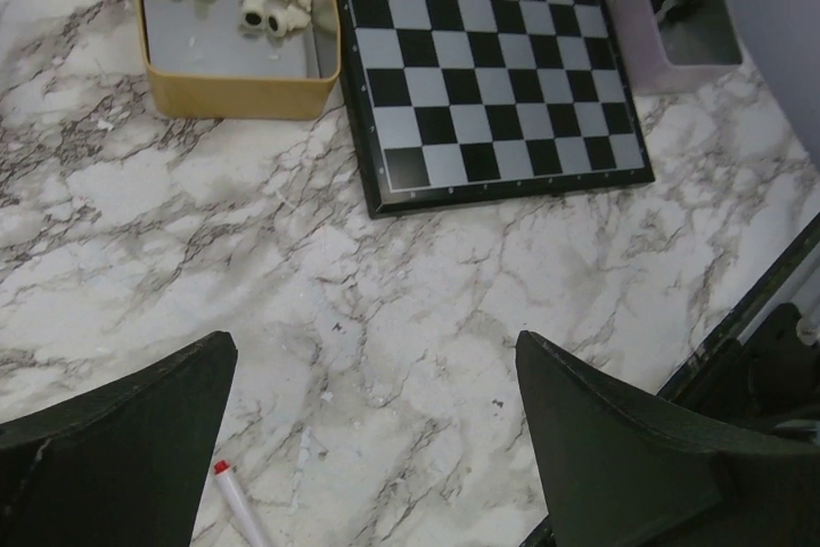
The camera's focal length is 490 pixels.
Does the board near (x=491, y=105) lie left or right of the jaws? right
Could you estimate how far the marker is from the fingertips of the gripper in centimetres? 20.0cm
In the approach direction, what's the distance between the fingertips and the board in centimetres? 28.2cm
